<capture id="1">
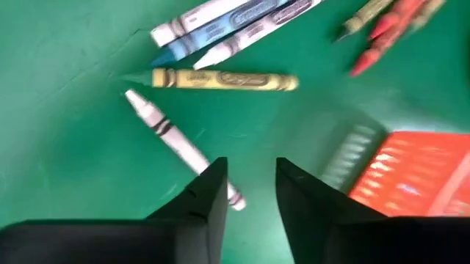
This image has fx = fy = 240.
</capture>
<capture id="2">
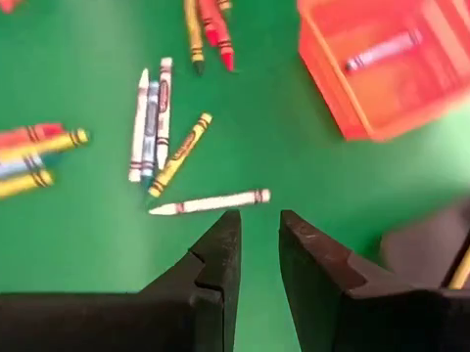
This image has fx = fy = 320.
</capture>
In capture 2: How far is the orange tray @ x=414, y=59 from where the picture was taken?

Depth: 29.1 centimeters.

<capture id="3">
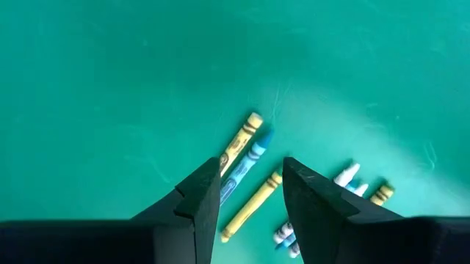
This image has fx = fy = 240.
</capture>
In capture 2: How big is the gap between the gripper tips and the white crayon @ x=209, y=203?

It measures 14.5 centimeters.

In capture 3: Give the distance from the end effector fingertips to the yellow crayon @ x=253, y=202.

roughly 7.9 centimeters

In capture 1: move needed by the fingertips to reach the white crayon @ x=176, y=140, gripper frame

To get to the white crayon @ x=176, y=140: 4.1 centimeters left, 0.6 centimeters up and 2.1 centimeters forward.

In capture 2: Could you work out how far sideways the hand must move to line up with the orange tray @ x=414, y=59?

Around 15.4 centimeters right.

